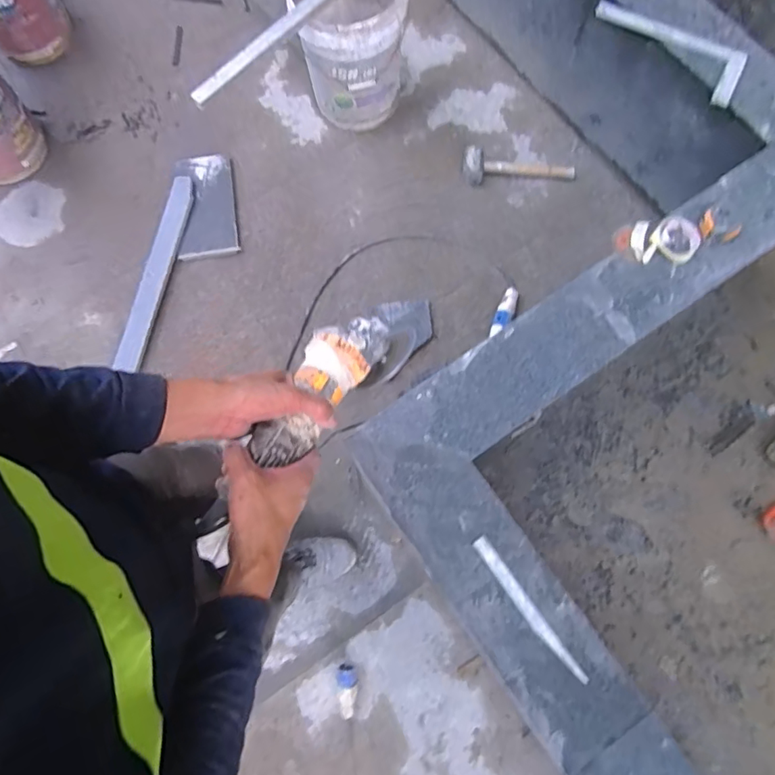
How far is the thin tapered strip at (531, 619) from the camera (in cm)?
93.0
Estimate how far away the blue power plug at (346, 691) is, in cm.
128.3
